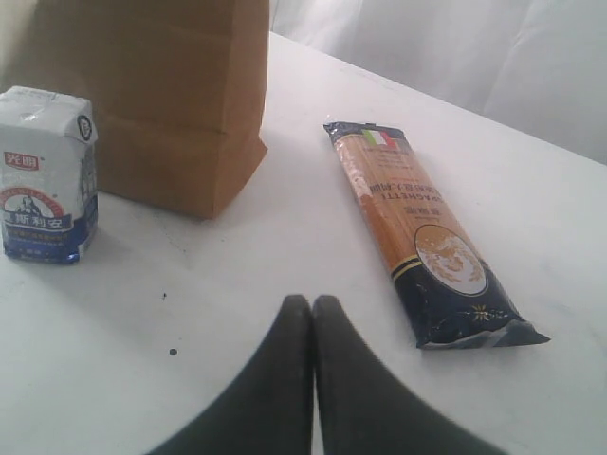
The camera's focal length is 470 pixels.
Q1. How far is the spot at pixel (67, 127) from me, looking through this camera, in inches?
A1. 10.0 in.

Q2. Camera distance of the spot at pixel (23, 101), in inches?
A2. 10.2 in.

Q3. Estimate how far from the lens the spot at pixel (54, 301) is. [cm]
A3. 28.4 cm.

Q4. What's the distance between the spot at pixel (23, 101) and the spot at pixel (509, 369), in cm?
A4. 34.9 cm.

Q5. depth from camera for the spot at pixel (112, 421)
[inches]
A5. 9.4 in.

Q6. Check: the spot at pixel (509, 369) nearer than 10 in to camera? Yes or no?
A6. No.

